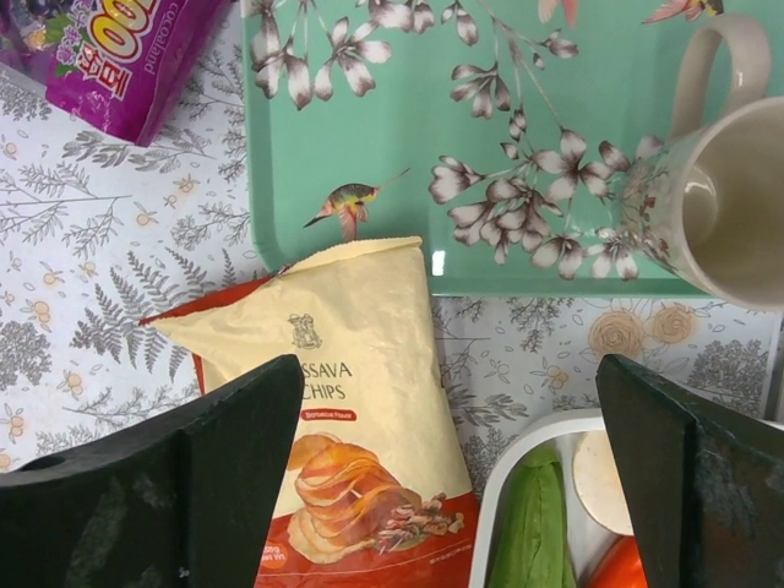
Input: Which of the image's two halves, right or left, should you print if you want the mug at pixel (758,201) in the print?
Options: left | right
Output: right
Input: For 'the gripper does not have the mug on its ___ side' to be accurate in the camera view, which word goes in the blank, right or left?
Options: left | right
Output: left
